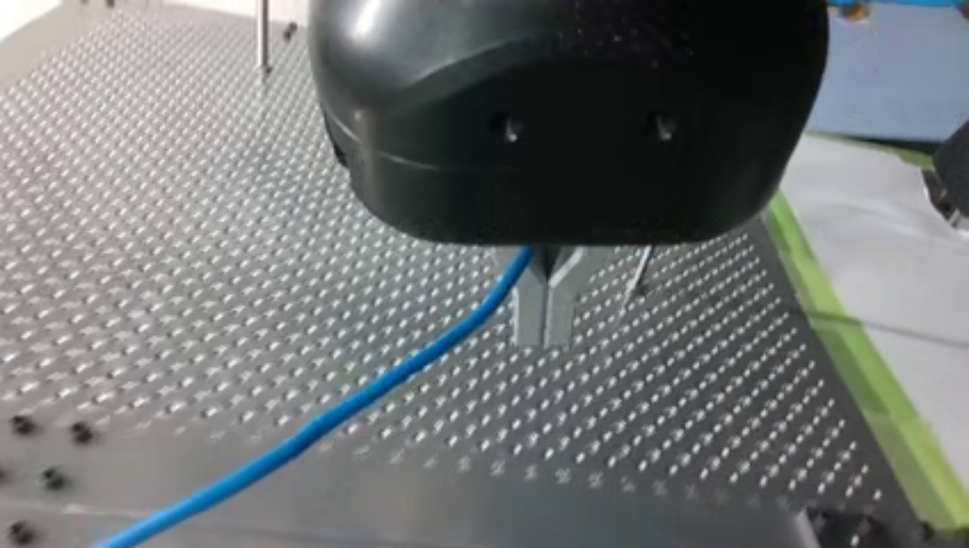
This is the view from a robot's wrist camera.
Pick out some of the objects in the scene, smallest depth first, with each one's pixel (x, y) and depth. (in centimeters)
1. black screw: [51, 478]; 34.5 cm
2. black screw: [23, 425]; 36.4 cm
3. black screw: [81, 432]; 36.8 cm
4. black screw: [819, 519]; 41.8 cm
5. perforated metal plate: [190, 275]; 48.7 cm
6. green tape: [908, 444]; 49.5 cm
7. metal rod: [638, 286]; 58.4 cm

